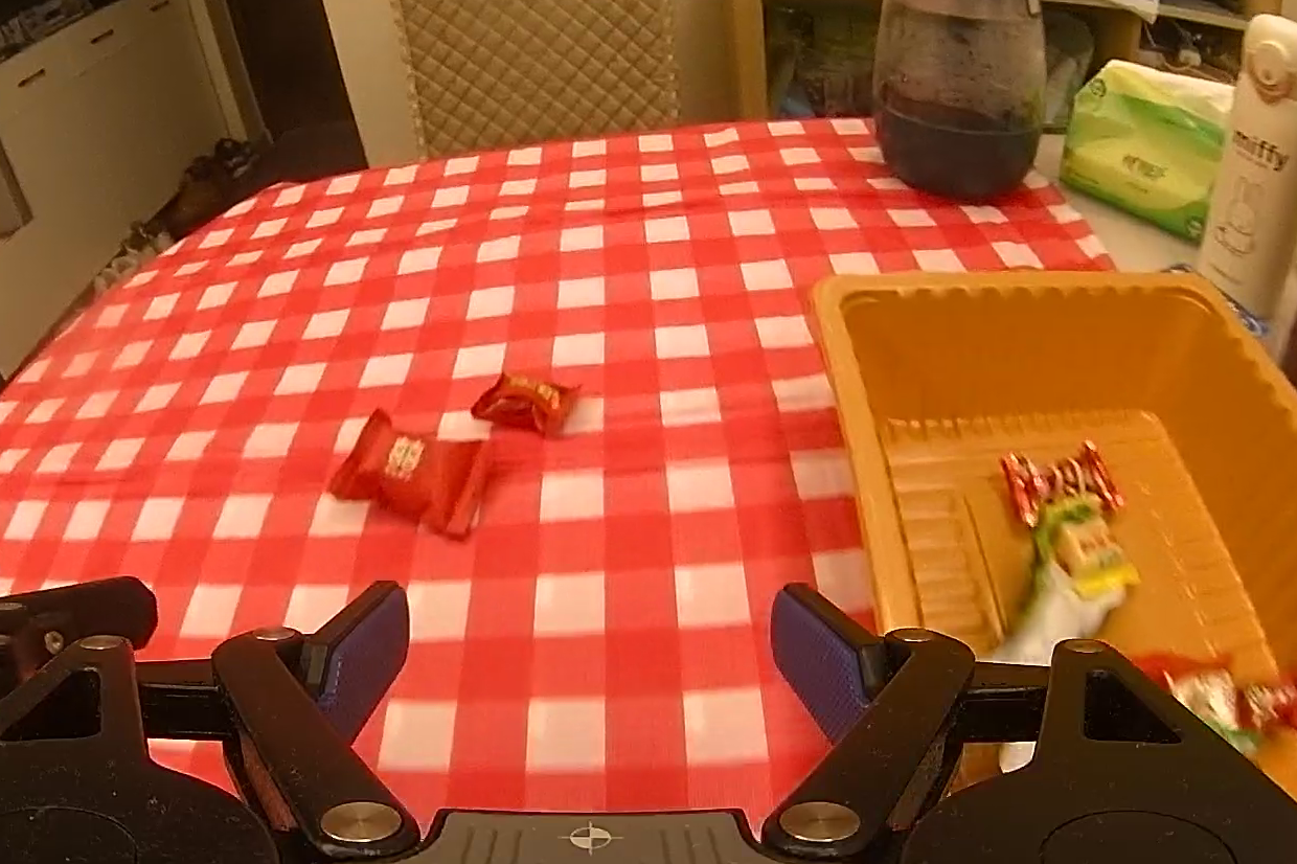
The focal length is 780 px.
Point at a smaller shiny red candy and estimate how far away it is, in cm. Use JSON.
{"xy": [536, 405], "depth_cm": 36.9}
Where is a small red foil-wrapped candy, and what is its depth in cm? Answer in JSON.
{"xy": [431, 480], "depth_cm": 33.5}
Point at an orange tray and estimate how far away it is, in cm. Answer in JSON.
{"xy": [1245, 499], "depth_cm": 24.6}
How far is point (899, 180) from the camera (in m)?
0.52
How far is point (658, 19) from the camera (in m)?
1.07
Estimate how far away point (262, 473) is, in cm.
37.8
